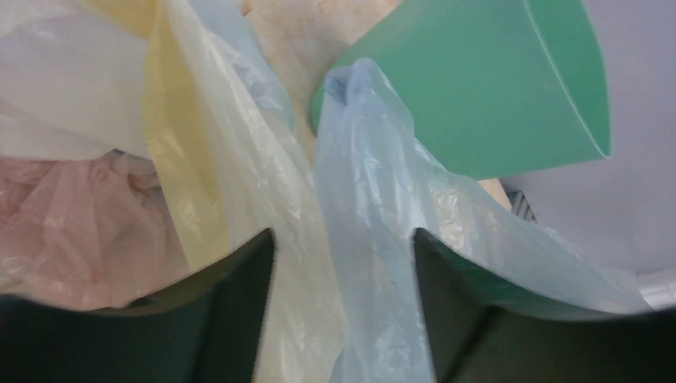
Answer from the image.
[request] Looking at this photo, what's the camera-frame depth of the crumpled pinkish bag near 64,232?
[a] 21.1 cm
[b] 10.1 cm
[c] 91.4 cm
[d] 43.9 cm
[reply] [a]
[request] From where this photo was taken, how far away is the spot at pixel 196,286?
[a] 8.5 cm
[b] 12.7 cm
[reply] [a]
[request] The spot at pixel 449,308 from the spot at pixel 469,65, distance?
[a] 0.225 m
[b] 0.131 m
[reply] [a]
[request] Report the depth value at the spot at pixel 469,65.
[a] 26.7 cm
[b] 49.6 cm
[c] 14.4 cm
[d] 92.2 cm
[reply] [a]
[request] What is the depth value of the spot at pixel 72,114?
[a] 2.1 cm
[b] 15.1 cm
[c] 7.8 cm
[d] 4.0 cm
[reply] [b]
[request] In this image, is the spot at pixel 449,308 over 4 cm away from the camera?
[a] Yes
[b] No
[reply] [a]
